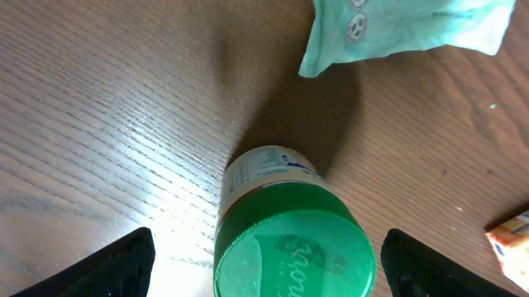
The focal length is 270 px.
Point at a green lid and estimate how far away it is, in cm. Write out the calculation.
Position in the image: (294, 250)
Endpoints: (216, 239), (368, 239)
Span in the image = 368 - 216 = 152 px
True span: about 5.8 cm
Depth = focal length * true span / span in the image = 270 * 5.8 / 152 = 10.3 cm
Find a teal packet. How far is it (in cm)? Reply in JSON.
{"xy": [364, 29], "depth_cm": 13.2}
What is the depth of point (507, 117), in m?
0.191
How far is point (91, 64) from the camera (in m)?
0.148
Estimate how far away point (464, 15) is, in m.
0.142
